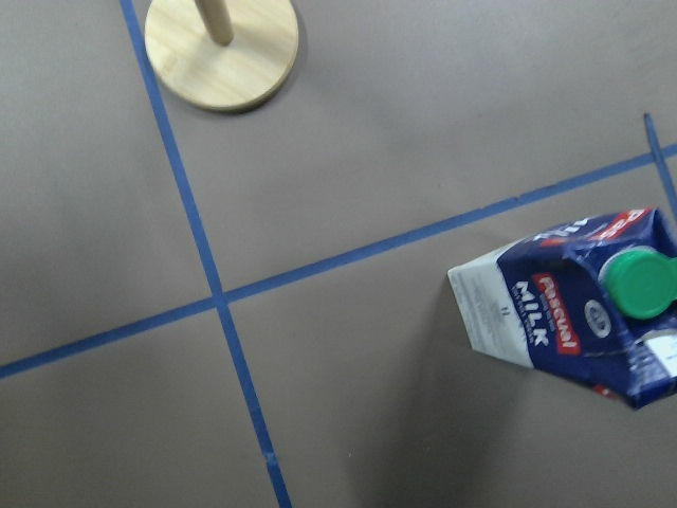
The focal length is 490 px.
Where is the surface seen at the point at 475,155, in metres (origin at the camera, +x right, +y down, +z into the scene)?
(0.118, -0.088, 0.424)

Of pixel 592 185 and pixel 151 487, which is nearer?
pixel 151 487

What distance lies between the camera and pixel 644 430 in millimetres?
417

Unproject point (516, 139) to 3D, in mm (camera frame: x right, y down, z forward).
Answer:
(154, -102, 427)

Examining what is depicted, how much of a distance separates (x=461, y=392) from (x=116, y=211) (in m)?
0.323

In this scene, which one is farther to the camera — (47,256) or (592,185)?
(592,185)

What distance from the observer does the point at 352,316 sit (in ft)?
1.348

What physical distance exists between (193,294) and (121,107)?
16.8 cm

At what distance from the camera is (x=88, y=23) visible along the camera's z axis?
0.413 meters

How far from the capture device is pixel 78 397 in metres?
0.395

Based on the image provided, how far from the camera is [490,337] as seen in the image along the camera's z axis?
1.189ft

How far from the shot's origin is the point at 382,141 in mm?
420

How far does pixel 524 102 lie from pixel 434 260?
0.161 meters

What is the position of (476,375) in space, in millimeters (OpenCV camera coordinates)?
(115, 99, 413)

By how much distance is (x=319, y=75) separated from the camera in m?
0.421

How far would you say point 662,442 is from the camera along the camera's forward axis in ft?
1.370

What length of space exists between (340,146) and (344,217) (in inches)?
2.39

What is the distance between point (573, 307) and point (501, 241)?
173 mm

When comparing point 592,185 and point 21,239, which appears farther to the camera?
point 592,185

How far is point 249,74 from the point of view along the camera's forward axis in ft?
1.335

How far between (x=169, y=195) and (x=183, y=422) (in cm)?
18.6
